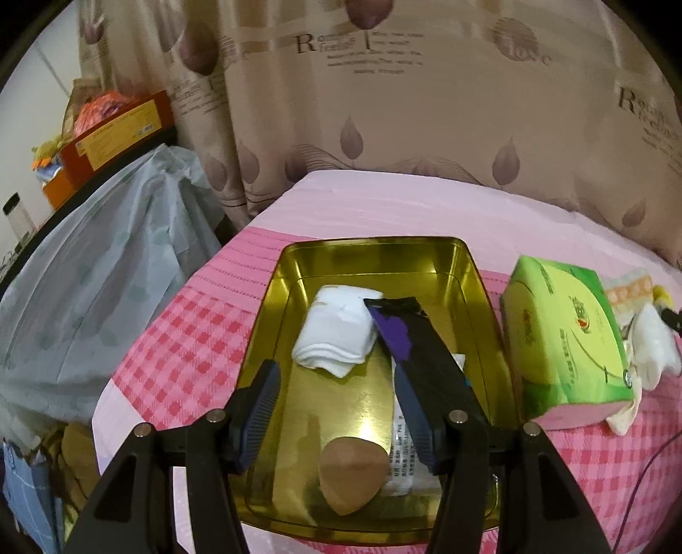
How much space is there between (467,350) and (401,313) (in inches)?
2.68

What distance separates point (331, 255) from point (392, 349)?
120mm

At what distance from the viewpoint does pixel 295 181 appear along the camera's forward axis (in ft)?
1.835

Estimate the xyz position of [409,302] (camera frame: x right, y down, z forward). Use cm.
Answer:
(6.3, 0.7, 21.7)

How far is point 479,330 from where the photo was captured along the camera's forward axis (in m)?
0.190

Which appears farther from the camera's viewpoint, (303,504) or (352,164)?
(352,164)

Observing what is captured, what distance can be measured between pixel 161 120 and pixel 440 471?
0.871 meters

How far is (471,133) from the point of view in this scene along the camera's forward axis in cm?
32.5

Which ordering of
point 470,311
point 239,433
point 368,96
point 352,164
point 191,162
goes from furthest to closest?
point 191,162
point 352,164
point 368,96
point 470,311
point 239,433

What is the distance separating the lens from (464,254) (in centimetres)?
21.3

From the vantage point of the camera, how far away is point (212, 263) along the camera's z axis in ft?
1.080

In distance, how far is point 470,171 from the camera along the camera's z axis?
37.9 cm

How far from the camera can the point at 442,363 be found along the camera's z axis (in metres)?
0.158

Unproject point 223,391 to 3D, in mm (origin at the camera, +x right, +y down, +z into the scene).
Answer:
(-100, 86, 204)

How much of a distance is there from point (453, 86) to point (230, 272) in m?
0.425

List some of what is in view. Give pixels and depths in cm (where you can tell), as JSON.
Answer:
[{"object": "gold metal tray", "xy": [473, 274], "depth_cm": 19.7}, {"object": "folded white cloth", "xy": [336, 332], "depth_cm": 19.8}, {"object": "tan makeup sponge", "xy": [351, 473], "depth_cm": 12.5}, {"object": "green tissue pack", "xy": [567, 336]}]

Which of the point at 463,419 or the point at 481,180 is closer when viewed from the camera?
the point at 463,419

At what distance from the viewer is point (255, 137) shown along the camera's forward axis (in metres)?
0.404
